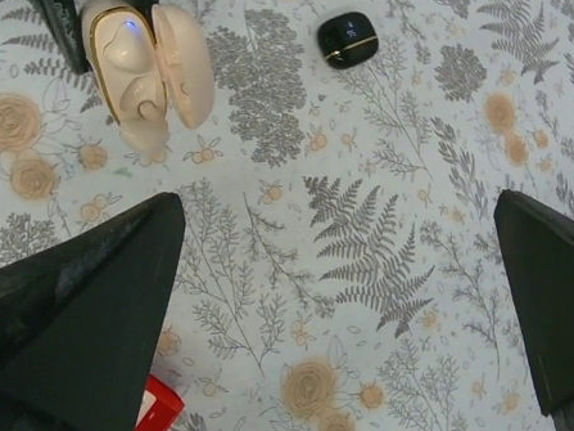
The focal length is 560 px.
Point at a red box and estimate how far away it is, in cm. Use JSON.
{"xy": [161, 405], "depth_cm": 35.4}
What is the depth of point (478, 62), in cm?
55.8
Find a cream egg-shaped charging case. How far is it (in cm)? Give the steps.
Position in the image: (149, 58)
Edges: (100, 88), (206, 49)
Size in the image = √((206 − 100)² + (88 − 49)²) = 113 px
True size ≈ 4.2 cm
Depth = focal length × true size / size in the image = 560 × 4.2 / 113 = 20.8 cm
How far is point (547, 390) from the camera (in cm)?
11.4
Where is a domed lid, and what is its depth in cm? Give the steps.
Position in the image: (182, 58)
Edges: (169, 5), (199, 125)
Size in the image = √((199 − 169)² + (125 − 5)²) = 124 px
True size ≈ 4.8 cm
Depth = focal length × true size / size in the image = 560 × 4.8 / 124 = 21.7 cm
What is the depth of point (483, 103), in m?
0.552
